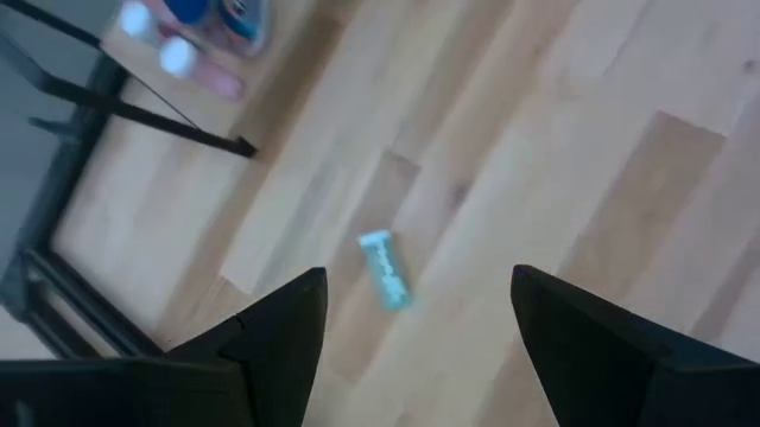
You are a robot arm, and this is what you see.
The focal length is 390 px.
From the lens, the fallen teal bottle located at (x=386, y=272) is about 0.316 m away.
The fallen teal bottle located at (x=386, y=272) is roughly 0.025 m across.
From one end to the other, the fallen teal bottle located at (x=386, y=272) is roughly 0.066 m.
